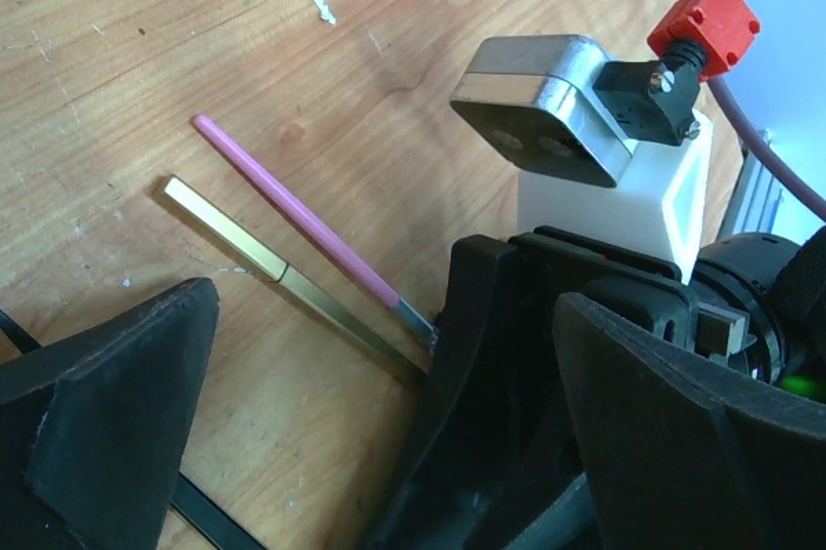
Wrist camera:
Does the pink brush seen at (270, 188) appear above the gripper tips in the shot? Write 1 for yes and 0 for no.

1

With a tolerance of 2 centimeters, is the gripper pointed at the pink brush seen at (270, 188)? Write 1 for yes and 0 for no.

0

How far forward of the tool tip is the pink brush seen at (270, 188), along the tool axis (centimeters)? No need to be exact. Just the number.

3

